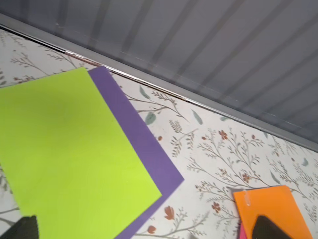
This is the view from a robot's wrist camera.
Is the pale clip seen at <247, 198> to your left, gripper-wise?
A. Yes
B. No
B
